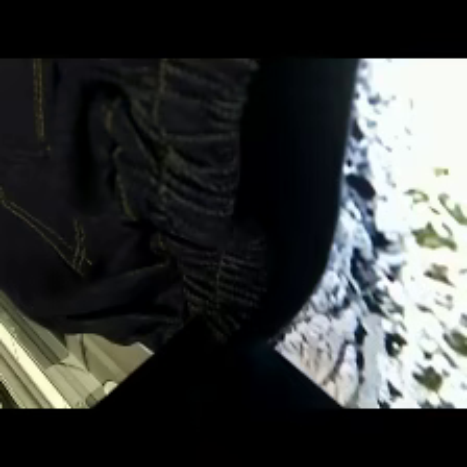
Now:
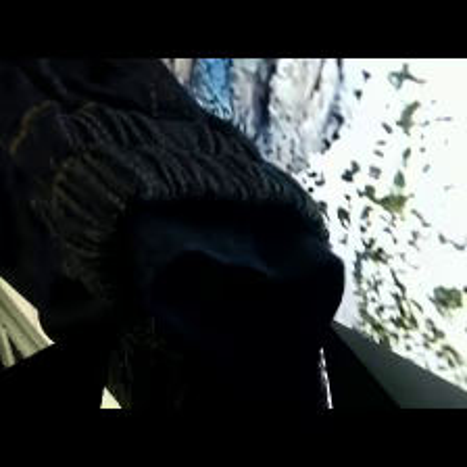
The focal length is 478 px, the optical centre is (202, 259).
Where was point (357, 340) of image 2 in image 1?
on the gripper
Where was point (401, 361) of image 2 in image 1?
on the gripper
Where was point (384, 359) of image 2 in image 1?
on the gripper
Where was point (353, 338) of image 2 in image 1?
on the gripper
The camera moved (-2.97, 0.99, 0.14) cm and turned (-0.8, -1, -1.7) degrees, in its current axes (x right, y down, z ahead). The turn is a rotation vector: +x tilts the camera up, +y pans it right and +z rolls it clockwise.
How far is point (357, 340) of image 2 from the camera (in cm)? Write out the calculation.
In image 1: it moves with the camera, so can't triangulate
Estimated depth ~ 13.4 cm
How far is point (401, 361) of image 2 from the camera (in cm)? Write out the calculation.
In image 1: it moves with the camera, so can't triangulate
Estimated depth ~ 12.0 cm
